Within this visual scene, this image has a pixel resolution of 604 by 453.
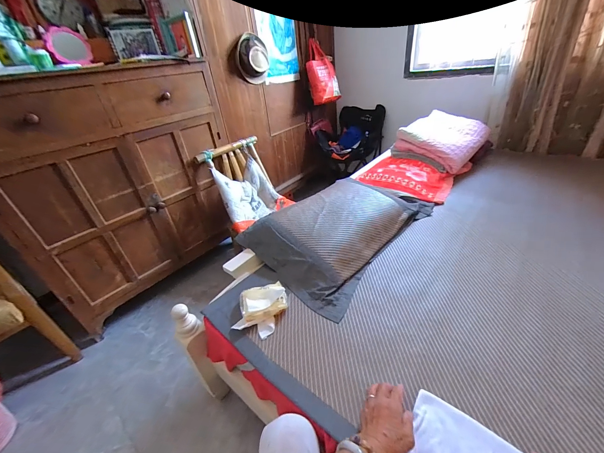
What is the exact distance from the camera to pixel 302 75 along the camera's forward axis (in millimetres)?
1953

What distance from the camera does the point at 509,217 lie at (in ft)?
3.262

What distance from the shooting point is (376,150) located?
2.132m

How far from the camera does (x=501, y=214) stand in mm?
1018

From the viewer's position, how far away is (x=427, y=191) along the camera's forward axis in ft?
3.879

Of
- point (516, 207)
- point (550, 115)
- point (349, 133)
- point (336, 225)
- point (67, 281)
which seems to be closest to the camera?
point (336, 225)

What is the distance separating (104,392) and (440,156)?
1.856 m

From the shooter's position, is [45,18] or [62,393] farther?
[45,18]

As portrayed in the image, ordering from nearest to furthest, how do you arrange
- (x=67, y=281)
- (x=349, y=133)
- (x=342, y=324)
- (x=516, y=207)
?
(x=342, y=324), (x=516, y=207), (x=67, y=281), (x=349, y=133)

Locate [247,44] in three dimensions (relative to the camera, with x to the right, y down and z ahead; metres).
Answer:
(-0.305, -1.028, 1.465)

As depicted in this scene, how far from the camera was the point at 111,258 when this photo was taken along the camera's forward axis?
47.18 inches

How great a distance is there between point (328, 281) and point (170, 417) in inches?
31.60

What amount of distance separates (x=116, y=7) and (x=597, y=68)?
2.402 meters

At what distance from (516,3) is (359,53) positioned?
0.966 m

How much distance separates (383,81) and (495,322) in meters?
1.887

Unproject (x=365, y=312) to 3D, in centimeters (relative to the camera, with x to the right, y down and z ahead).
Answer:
(17.8, 24.2, 72.6)

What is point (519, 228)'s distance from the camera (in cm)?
93.1

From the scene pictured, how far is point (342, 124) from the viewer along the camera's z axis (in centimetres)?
227.4

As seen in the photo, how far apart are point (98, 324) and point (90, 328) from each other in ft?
0.114

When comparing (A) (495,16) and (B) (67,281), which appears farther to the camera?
(A) (495,16)

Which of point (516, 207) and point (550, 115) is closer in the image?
point (516, 207)

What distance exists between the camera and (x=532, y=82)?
138.0 cm

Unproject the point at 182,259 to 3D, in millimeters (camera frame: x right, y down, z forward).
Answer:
(-698, 193, 1520)
